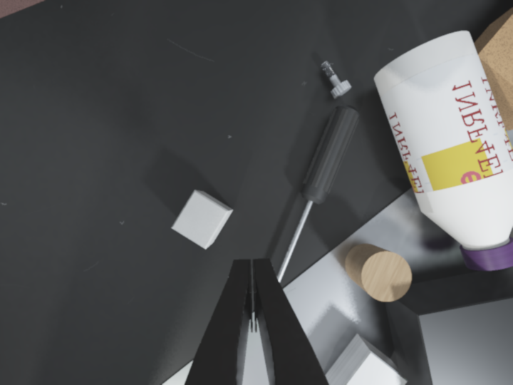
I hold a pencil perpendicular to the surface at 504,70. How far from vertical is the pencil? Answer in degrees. approximately 0 degrees
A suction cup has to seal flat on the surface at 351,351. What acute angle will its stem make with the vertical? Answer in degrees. approximately 90 degrees
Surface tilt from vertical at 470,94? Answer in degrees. approximately 86 degrees
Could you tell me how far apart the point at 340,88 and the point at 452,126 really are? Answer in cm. approximately 7.9 centimetres
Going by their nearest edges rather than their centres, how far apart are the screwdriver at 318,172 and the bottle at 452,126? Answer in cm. approximately 1.7 centimetres
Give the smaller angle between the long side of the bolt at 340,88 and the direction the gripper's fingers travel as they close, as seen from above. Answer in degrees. approximately 60 degrees
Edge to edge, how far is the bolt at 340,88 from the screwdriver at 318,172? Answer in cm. approximately 0.8 centimetres
